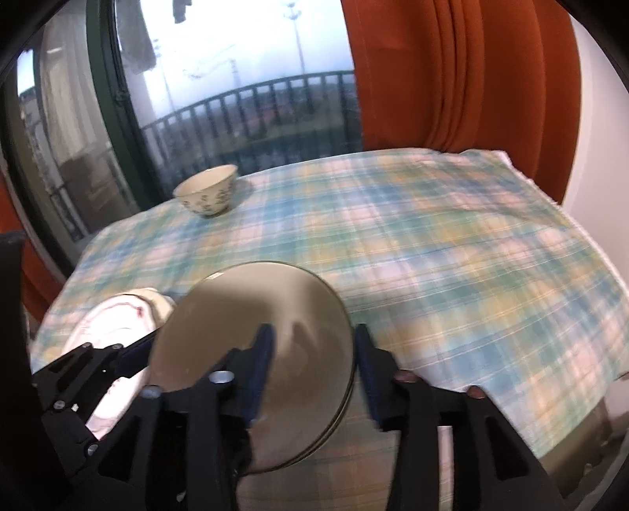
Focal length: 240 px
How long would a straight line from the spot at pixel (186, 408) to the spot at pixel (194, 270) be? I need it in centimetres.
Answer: Around 27.4cm.
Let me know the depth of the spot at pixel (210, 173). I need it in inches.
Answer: About 16.7in from the camera.
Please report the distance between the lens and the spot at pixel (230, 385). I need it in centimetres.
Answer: Looks like 7.1cm.
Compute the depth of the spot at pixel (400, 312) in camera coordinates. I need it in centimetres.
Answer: About 21.4cm from the camera.
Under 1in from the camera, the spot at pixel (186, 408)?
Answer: no
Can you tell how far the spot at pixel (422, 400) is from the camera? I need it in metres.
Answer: Depth: 0.063m.
